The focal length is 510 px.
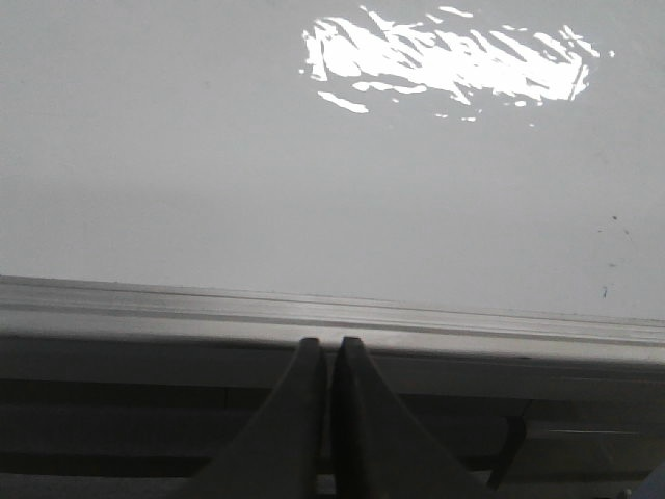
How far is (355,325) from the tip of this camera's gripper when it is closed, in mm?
76

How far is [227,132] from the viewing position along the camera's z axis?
20.2 cm

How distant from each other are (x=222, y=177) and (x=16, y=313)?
0.083 metres

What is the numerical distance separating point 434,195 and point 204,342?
107 mm

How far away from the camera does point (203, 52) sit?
0.204 metres

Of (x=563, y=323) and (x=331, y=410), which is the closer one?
(x=331, y=410)

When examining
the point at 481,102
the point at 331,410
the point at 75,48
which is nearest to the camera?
the point at 331,410

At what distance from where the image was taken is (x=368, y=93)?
0.212 metres

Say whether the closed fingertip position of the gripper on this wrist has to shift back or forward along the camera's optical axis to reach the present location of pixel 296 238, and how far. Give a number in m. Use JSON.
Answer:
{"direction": "forward", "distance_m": 0.085}

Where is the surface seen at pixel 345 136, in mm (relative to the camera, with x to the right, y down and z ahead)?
(5, -38, 209)

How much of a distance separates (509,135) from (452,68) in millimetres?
38

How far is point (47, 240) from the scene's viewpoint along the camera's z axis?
18.6cm

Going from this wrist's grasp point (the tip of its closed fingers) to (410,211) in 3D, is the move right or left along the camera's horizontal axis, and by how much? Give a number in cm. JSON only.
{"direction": "right", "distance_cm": 3.2}

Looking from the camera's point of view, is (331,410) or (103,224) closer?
(331,410)

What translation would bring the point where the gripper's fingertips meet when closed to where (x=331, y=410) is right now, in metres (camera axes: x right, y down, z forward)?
(0.000, 0.004, -0.010)

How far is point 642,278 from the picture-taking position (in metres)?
0.223

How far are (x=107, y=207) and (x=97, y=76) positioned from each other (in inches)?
2.00

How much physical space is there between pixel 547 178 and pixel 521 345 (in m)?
0.072

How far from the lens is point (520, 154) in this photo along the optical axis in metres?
0.220

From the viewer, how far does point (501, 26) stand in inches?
8.80

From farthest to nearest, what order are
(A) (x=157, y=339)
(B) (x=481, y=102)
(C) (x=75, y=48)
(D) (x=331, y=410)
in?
1. (B) (x=481, y=102)
2. (C) (x=75, y=48)
3. (A) (x=157, y=339)
4. (D) (x=331, y=410)

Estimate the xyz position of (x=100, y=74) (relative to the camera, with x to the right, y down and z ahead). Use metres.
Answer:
(-0.089, -0.059, 0.197)

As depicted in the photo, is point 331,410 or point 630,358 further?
point 630,358

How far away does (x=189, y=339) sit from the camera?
0.178m

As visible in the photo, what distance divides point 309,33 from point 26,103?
0.111 m

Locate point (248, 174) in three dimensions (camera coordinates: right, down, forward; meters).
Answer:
(-0.033, -0.022, 0.202)

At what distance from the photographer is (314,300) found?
0.196 meters
